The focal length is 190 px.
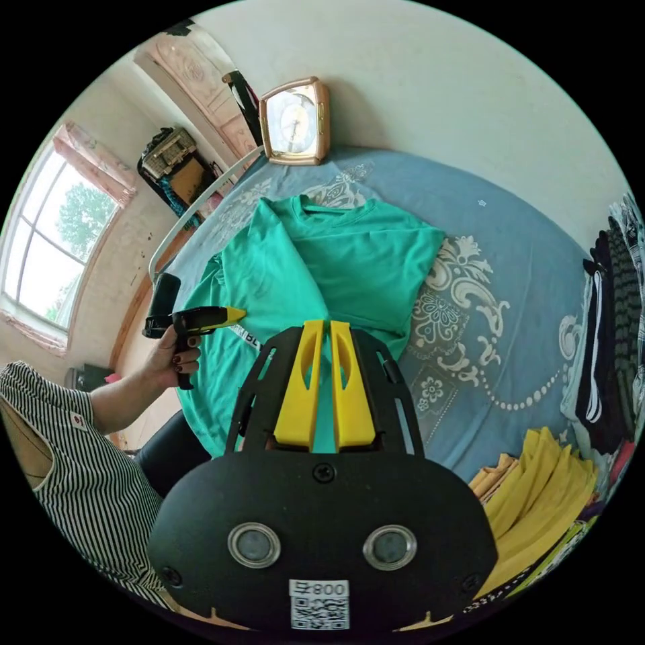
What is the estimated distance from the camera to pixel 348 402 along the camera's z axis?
2.76 inches

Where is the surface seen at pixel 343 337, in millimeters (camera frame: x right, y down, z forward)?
(11, 6, 103)

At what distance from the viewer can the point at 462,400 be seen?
226 millimetres

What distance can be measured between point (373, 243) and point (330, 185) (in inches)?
11.35

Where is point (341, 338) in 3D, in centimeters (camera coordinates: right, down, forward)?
(1.0, 0.6, 10.3)

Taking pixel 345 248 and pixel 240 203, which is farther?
pixel 240 203

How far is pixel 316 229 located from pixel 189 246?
2.047ft

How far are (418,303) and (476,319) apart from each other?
105mm

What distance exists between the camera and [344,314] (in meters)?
0.322

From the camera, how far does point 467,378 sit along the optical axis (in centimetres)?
23.4

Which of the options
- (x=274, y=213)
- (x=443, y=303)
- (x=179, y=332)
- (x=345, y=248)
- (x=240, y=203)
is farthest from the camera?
(x=240, y=203)

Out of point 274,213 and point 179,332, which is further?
point 274,213

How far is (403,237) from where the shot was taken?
1.057 feet

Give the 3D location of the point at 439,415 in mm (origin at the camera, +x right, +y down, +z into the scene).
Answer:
(174, 134, 232)

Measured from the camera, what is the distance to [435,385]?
0.816ft

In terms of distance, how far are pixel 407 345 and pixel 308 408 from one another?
256mm

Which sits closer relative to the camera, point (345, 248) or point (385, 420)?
point (385, 420)

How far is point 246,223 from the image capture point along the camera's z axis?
0.542 metres

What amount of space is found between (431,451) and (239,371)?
38.0cm

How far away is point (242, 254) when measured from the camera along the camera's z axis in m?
0.450

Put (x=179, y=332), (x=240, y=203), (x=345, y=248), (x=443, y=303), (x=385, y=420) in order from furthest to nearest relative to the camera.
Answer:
(x=240, y=203), (x=345, y=248), (x=443, y=303), (x=179, y=332), (x=385, y=420)

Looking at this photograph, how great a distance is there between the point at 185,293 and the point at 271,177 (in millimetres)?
560

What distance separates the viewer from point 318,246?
0.391 metres
